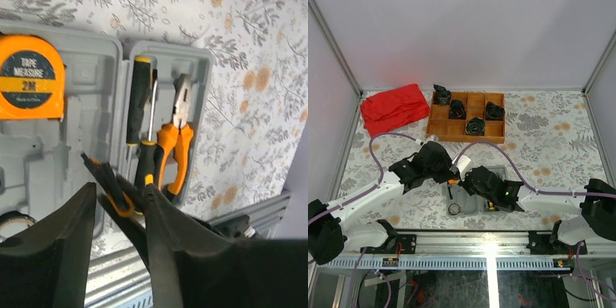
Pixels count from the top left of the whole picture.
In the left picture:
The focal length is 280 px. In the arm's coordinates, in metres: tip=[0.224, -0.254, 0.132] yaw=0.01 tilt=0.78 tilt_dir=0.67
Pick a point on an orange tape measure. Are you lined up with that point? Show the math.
Orange tape measure: pixel (21, 76)
Where the gripper would land if lowered straight down: (39, 134)
Offset right in the picture ≈ -0.012 m
Offset up in the picture ≈ 0.047 m
Picture right, in the arm's axes = (cos(yaw), sin(yaw)) = (cos(0.01), sin(0.01)) = (1.000, 0.010)
Picture up, in the arm's axes = (-sin(yaw), cos(yaw)) = (-0.010, 1.000)
Move = offset right · picture right + offset up · picture up = -0.012 · (1.000, 0.010) + 0.047 · (-0.010, 1.000) = (-0.012, 0.047) m
Goal = tip + move = (0.224, -0.254) + (-0.012, 0.047) = (0.212, -0.207) m
Length of the move = √((-0.012)² + 0.047²) = 0.049 m
Lined up (within 0.02 m)? 0.049 ≥ 0.02, so no
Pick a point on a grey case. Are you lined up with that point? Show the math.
Grey case: pixel (88, 77)
Where the gripper would land if lowered straight down: (39, 134)
Offset right in the picture ≈ 0.054 m
Offset up in the picture ≈ 0.037 m
Picture right, in the arm's axes = (cos(yaw), sin(yaw)) = (cos(0.01), sin(0.01)) = (1.000, 0.010)
Picture up, in the arm's axes = (-sin(yaw), cos(yaw)) = (-0.010, 1.000)
Move = offset right · picture right + offset up · picture up = 0.054 · (1.000, 0.010) + 0.037 · (-0.010, 1.000) = (0.054, 0.038) m
Goal = tip + move = (0.224, -0.254) + (0.054, 0.038) = (0.278, -0.216) m
Length of the move = √(0.054² + 0.038²) = 0.066 m
Lined up (within 0.02 m)? 0.066 ≥ 0.02, so no
